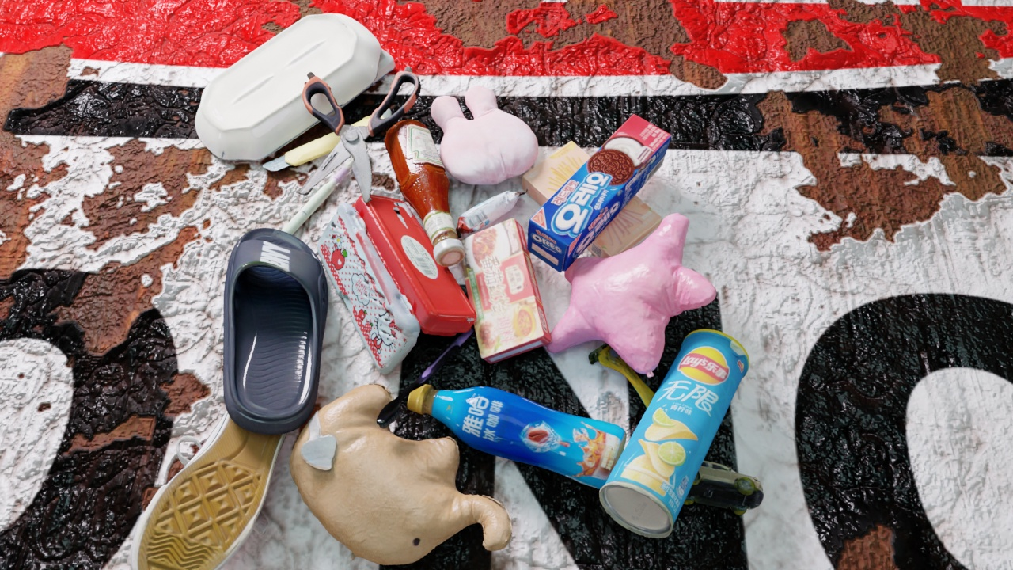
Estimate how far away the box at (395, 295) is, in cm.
81.8
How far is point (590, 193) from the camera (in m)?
0.80
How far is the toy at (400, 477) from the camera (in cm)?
69.1
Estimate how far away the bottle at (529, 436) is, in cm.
72.7
